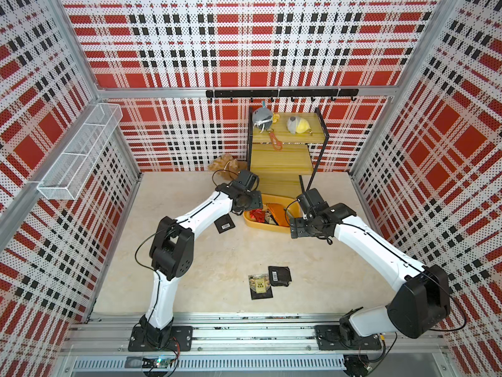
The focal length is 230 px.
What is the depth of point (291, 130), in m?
0.884
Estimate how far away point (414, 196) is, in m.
0.868
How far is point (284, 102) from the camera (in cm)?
98.6
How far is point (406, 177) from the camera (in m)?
0.905
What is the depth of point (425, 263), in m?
0.819
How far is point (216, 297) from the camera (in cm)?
84.4
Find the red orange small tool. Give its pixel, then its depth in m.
(277, 144), 0.862 m
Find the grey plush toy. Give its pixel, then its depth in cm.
(262, 117), 87.0 cm
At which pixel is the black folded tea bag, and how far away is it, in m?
(279, 275), 0.885 m
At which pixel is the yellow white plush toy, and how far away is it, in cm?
(295, 125), 86.6 cm
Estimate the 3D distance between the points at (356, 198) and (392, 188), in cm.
17.1
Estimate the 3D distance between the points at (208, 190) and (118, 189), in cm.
43.4
